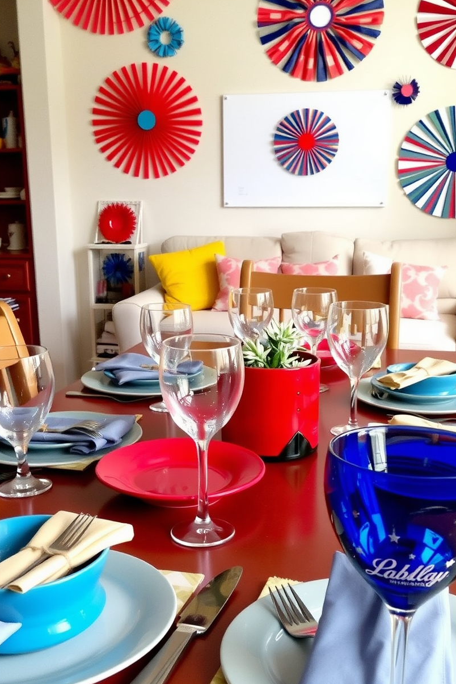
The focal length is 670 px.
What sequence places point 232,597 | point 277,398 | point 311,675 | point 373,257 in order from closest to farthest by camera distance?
1. point 311,675
2. point 232,597
3. point 277,398
4. point 373,257

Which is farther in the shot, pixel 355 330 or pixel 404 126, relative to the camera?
pixel 404 126

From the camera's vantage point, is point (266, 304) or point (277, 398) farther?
point (266, 304)

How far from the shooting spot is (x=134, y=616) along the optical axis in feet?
1.77

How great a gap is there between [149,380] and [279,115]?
2.96 metres

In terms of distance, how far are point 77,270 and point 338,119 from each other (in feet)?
6.07

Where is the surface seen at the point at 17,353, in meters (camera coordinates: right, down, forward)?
(-0.28, 0.01, 0.88)

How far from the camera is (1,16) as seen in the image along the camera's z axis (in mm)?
4221

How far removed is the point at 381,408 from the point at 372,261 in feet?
7.89

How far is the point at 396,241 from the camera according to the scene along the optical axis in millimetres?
3658

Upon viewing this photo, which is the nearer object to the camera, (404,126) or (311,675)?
(311,675)

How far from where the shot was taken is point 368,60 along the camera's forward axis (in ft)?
12.1

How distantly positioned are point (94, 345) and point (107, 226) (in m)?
0.75

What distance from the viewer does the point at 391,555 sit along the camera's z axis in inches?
13.9

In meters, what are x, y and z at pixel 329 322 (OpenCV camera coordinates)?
(0.15, -0.03, 1.00)

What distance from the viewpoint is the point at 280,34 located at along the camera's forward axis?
375cm

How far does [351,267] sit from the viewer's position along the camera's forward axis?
371cm

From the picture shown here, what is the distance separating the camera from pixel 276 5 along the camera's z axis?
3724 millimetres

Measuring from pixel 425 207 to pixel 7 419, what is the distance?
3379 mm

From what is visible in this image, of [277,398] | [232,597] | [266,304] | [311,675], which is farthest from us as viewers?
[266,304]

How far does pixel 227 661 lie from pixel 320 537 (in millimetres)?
241

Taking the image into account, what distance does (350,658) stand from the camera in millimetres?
467

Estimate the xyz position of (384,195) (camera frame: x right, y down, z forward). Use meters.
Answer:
(0.90, -0.85, 3.80)
